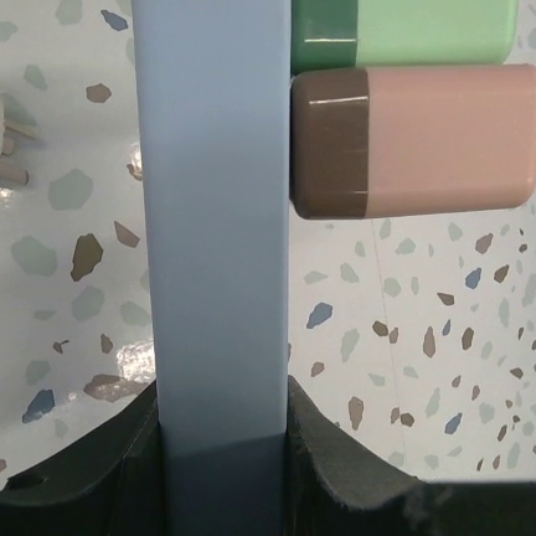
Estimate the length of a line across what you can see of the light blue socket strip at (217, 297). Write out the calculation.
Real size ≈ 2.5 cm
Endpoints: (151, 297), (285, 297)
Size in pixels = 285 - 151 = 134 px
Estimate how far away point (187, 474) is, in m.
0.100
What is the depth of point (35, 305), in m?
0.196
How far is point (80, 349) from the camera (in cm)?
20.7
